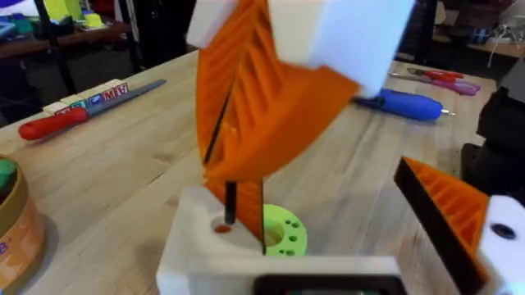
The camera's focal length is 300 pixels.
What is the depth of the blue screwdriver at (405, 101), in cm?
55.0
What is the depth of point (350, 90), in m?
0.096
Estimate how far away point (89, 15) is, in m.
1.427
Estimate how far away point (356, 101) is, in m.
0.642
